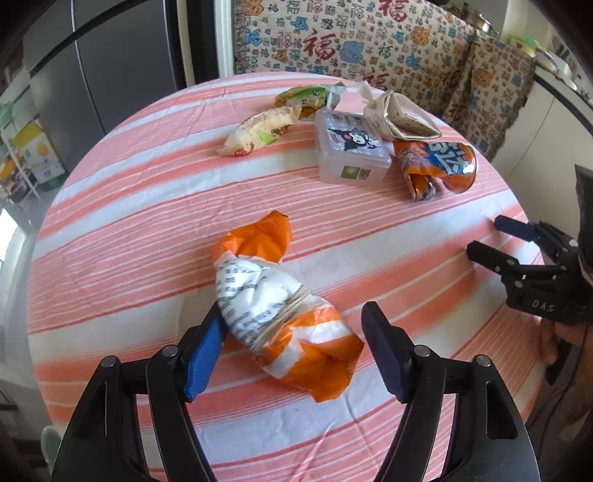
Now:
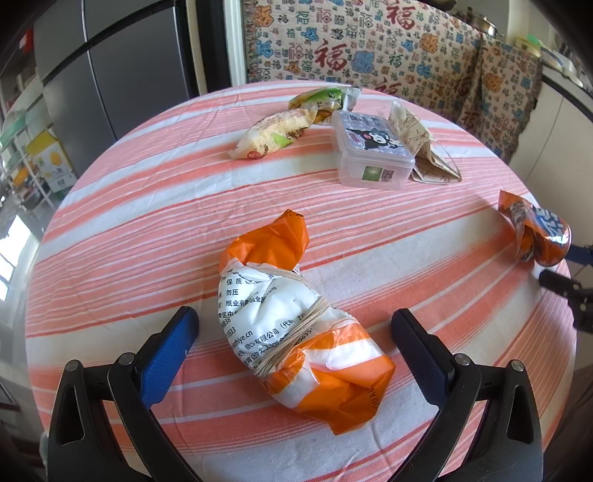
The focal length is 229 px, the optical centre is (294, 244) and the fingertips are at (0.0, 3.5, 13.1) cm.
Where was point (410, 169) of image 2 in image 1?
[386, 168]
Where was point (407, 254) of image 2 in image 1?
[378, 248]
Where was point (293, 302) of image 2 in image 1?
[281, 289]
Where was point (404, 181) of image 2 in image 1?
[380, 179]
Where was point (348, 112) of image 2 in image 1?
[331, 110]
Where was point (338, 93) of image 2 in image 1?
[322, 91]
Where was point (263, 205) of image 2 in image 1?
[249, 201]
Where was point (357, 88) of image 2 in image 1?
[342, 85]
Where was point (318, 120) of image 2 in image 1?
[303, 116]
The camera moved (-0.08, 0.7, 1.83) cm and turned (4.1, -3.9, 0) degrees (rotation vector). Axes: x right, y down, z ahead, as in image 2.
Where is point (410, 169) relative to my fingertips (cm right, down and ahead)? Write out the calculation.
In image 1: (386, 168)
Lens distortion: too large to triangulate
Depth by eye ≈ 15.7 cm
Right of the camera ≈ 9.2 cm
Down from the camera ≈ -6.0 cm
From the fingertips = (right, down, depth) - fingertips = (9.2, -6.0, 15.7) - (0.0, 3.5, 13.1) = (9.2, -9.5, 2.6) cm
If I closed now, would that point be between the fingertips? no
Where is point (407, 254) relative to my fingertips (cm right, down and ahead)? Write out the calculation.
In image 1: (378, 248)
Lens distortion: too large to triangulate
Depth by eye ≈ 13.7 cm
Right of the camera ≈ 7.4 cm
Down from the camera ≈ 0.7 cm
From the fingertips = (right, down, depth) - fingertips = (7.4, 0.7, 13.7) - (0.0, 3.5, 13.1) = (7.4, -2.8, 0.6) cm
If I closed now, would that point be between the fingertips? no
